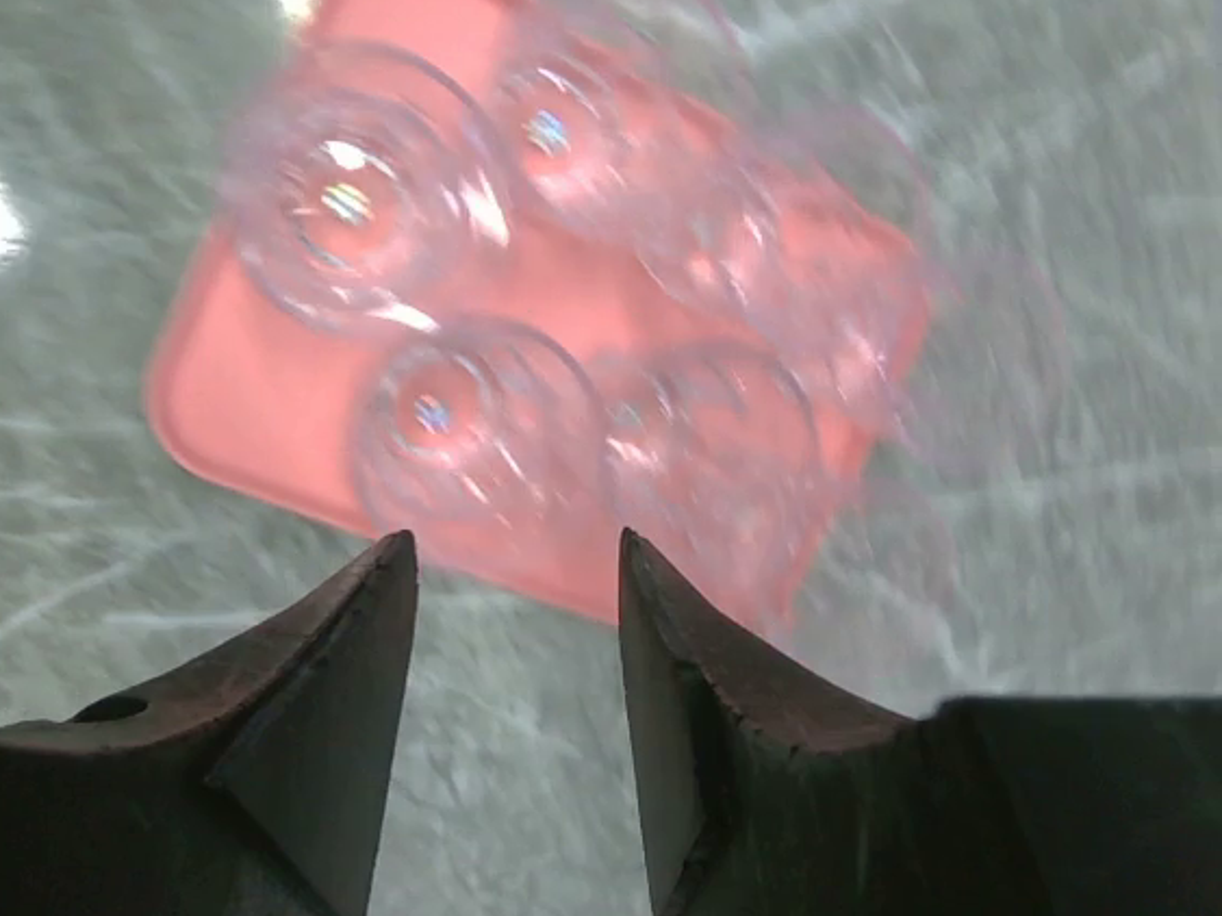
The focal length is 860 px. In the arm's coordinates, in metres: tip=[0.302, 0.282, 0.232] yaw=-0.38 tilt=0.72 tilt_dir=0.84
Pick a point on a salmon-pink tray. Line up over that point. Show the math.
Salmon-pink tray: pixel (255, 396)
Where the gripper would land: (384, 389)
Error right in the image ≈ -0.052 m
Error up in the image ≈ 0.000 m
Image right, in the arm's axes = (cos(yaw), sin(yaw)) = (cos(-0.38), sin(-0.38)) = (0.929, -0.371)
Image up, in the arm's axes = (-sin(yaw), cos(yaw)) = (0.371, 0.929)
Move = error right * image right + error up * image up = -0.052 * (0.929, -0.371) + 0.000 * (0.371, 0.929) = (-0.048, 0.019) m
Target = tip + move = (0.302, 0.282) + (-0.048, 0.019) = (0.254, 0.301) m
Length of the move = sqrt((-0.048)^2 + 0.019^2) = 0.052 m
Lined up before the move (within 0.02 m)? 0.052 >= 0.02, so no
